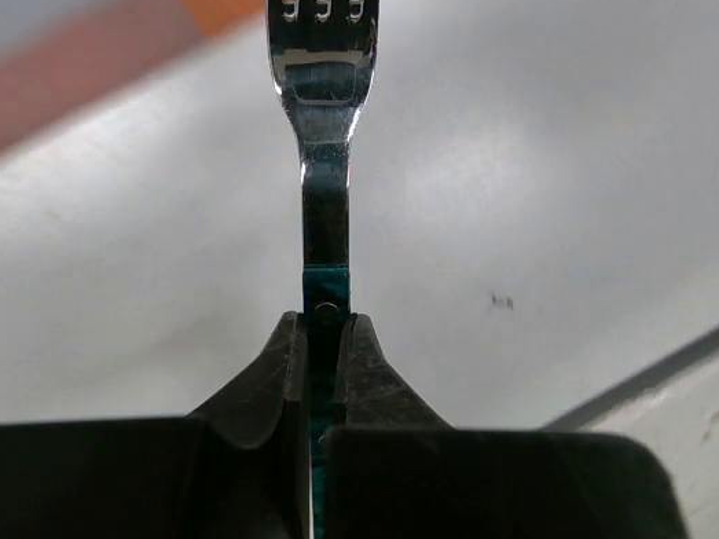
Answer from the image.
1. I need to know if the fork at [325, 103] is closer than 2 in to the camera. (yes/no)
No
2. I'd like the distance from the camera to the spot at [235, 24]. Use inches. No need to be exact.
7
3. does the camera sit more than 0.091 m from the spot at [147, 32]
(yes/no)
Yes
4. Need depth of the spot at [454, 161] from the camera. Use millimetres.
221
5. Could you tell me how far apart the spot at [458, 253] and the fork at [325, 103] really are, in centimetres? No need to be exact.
13
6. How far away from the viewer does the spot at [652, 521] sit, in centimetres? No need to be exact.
3
